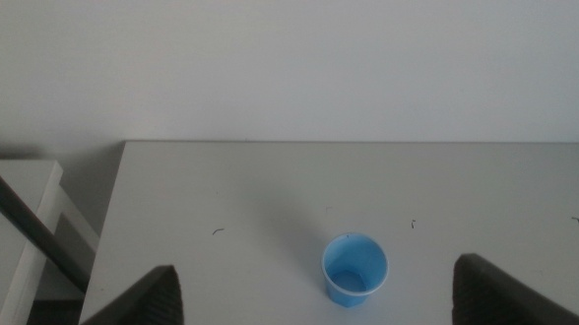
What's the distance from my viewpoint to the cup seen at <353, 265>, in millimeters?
520 mm.

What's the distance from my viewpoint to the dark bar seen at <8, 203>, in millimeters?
386 mm.

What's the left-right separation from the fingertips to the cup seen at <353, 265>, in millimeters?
51 mm right.

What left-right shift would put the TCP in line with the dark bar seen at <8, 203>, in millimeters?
262 mm left.

